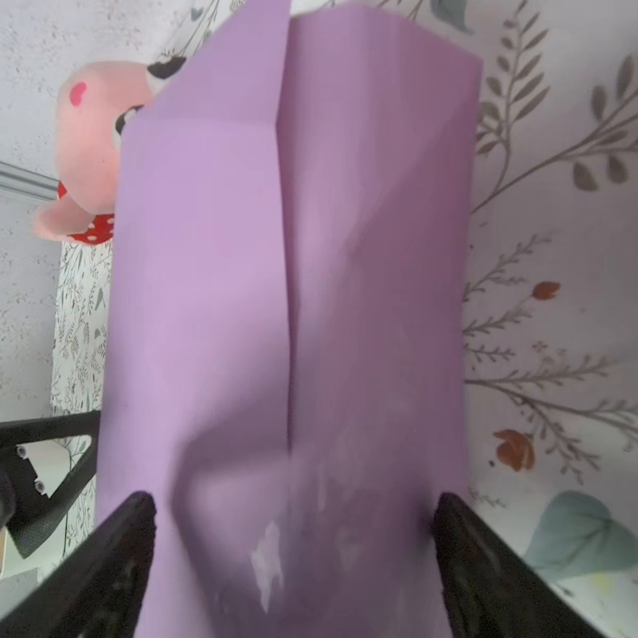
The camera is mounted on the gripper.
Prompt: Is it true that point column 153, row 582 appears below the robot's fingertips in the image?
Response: Yes.

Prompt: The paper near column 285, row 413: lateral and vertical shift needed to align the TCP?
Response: Shift 0.1 cm to the left and 3.0 cm up.

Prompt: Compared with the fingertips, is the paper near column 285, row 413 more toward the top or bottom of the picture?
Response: The paper near column 285, row 413 is closer to the top edge than the fingertips.

